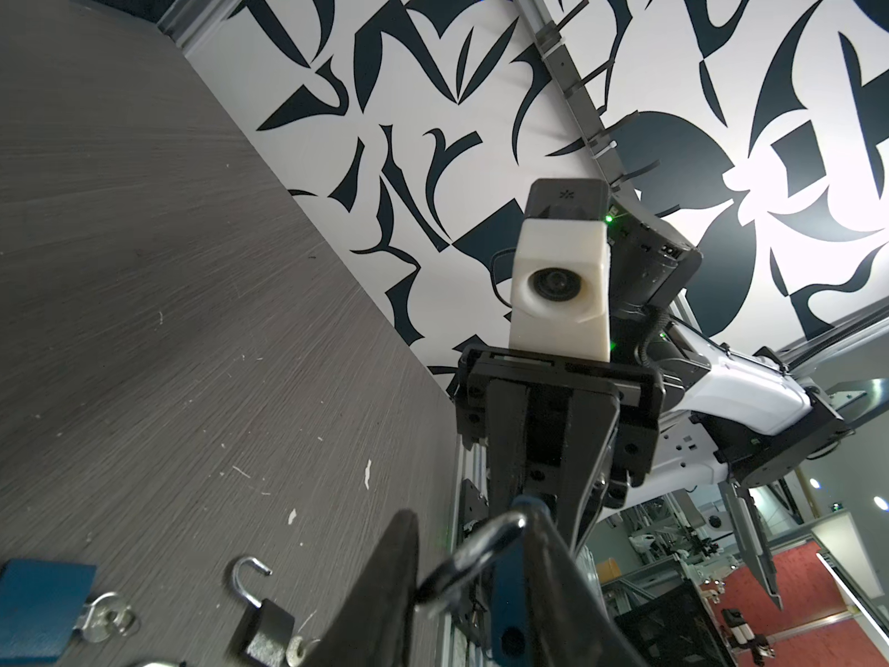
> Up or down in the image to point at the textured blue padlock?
down
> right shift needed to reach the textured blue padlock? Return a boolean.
false
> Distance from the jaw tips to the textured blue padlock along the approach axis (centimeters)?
3.5
